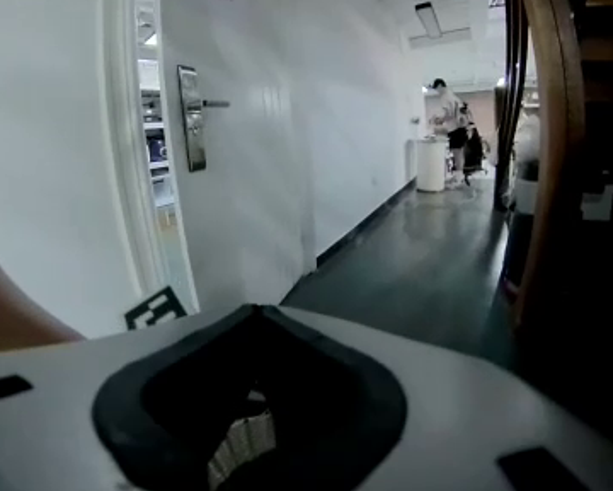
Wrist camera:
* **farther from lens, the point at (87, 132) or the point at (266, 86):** The point at (266, 86).
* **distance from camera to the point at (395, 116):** 2863 mm.
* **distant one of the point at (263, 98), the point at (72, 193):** The point at (263, 98).
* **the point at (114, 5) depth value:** 433 mm.
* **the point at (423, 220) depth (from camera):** 2458 mm.
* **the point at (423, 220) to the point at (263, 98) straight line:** 2039 mm.
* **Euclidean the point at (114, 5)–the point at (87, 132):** 447 mm.
